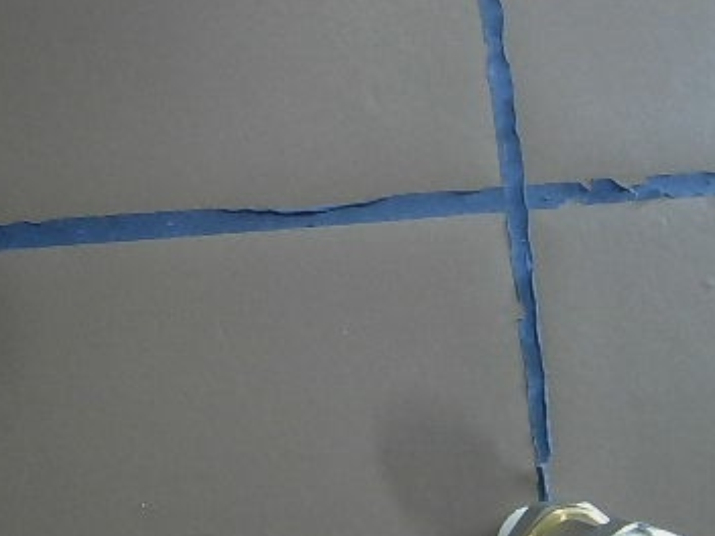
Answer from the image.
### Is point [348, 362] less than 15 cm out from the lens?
No.

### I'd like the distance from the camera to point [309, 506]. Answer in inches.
Somewhere near 13.6 in.

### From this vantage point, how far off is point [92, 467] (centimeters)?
The camera is 32.7 cm from point [92, 467].

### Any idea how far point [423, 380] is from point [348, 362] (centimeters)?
Around 3.0 cm.

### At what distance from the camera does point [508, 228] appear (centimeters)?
Its depth is about 37.8 cm.

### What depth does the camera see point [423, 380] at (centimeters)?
Around 36.2 cm.

